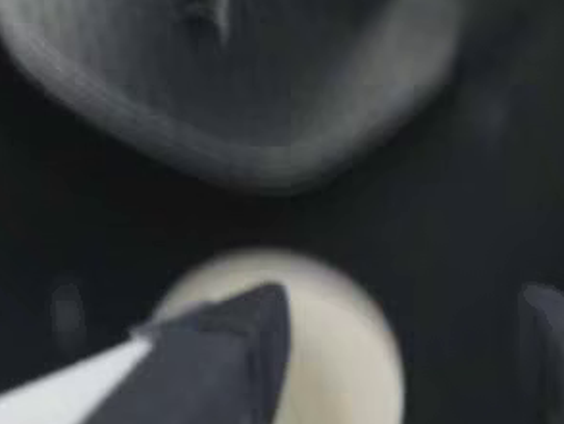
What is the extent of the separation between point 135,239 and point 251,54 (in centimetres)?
8.1

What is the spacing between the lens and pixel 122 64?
1.488ft

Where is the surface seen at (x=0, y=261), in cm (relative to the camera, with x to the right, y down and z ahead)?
(-10.0, 1.8, 44.9)

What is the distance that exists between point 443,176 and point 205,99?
109 mm

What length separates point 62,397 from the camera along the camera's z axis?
8.9cm

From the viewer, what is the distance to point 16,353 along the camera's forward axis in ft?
1.437

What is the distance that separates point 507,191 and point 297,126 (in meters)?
0.103

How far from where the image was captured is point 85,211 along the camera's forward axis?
0.464m

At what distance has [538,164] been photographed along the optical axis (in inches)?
20.38

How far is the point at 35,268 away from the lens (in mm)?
451

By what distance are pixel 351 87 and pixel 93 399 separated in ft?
1.286

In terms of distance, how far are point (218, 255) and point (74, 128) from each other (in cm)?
7.2

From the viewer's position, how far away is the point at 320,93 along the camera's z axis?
469 millimetres

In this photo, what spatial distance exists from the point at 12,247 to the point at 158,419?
379 mm

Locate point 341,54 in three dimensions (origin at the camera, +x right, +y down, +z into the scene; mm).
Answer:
(23, -60, 478)

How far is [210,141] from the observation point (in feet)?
1.478

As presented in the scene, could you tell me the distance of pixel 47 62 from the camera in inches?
17.57

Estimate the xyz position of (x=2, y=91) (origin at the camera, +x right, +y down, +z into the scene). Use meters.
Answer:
(-0.103, -0.044, 0.475)
